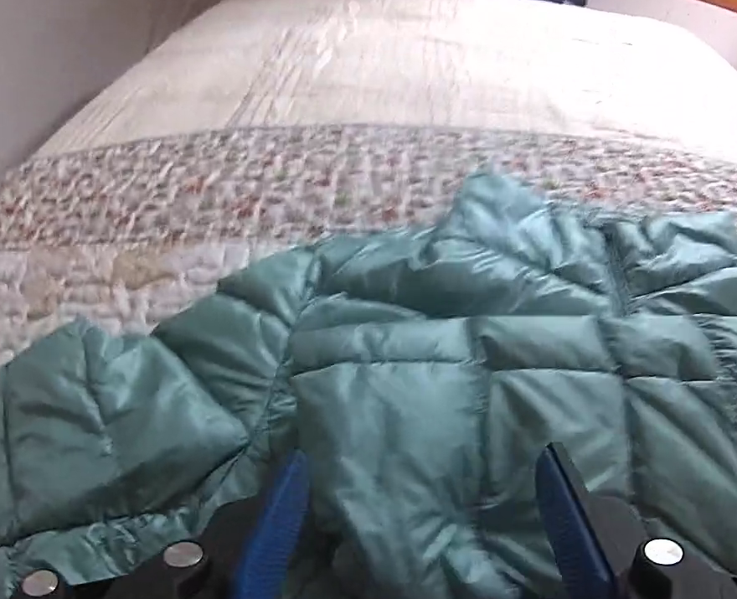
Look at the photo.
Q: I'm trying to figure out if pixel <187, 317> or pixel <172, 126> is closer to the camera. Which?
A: pixel <187, 317>
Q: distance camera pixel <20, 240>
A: around 36.0 cm
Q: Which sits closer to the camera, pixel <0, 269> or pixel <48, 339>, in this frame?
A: pixel <48, 339>
